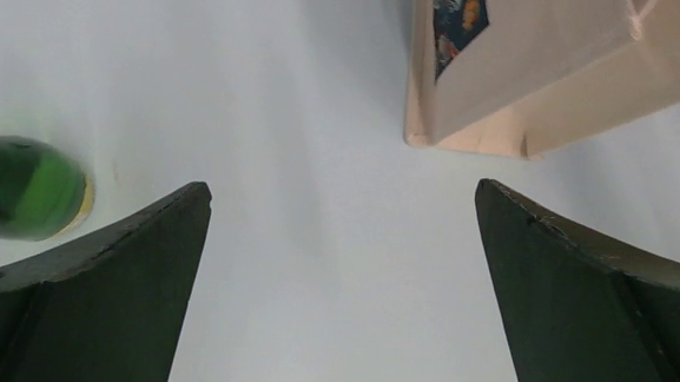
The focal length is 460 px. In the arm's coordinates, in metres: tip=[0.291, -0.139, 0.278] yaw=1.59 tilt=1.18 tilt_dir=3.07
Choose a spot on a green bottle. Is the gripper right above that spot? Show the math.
Green bottle: pixel (27, 192)
Going straight down, the gripper lands at: (280, 241)
Error right in the picture: about -0.162 m
Error up in the picture: about 0.020 m
Picture right, in the arm's axes = (cos(yaw), sin(yaw)) = (cos(1.59), sin(1.59)) = (-0.019, 1.000)
Picture up, in the arm's axes = (-sin(yaw), cos(yaw)) = (-1.000, -0.019)
Move = error right * picture right + error up * picture up = -0.162 * (-0.019, 1.000) + 0.020 * (-1.000, -0.019) = (-0.017, -0.162) m
New position = tip + move = (0.291, -0.139) + (-0.017, -0.162) = (0.274, -0.301) m
Length of the move = sqrt((-0.017)^2 + (-0.162)^2) = 0.163 m
Lined up (within 0.02 m)? 0.163 >= 0.02, so no
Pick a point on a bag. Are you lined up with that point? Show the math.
Bag: pixel (556, 35)
Going straight down, the gripper lands at: (280, 241)
Error right in the picture: about 0.138 m
Error up in the picture: about 0.103 m
Picture right, in the arm's axes = (cos(yaw), sin(yaw)) = (cos(1.59), sin(1.59)) = (-0.019, 1.000)
Picture up, in the arm's axes = (-sin(yaw), cos(yaw)) = (-1.000, -0.019)
Move = error right * picture right + error up * picture up = 0.138 * (-0.019, 1.000) + 0.103 * (-1.000, -0.019) = (-0.106, 0.136) m
New position = tip + move = (0.291, -0.139) + (-0.106, 0.136) = (0.185, -0.003) m
Length of the move = sqrt((-0.106)^2 + 0.136^2) = 0.172 m
Lined up (within 0.02 m)? 0.172 >= 0.02, so no
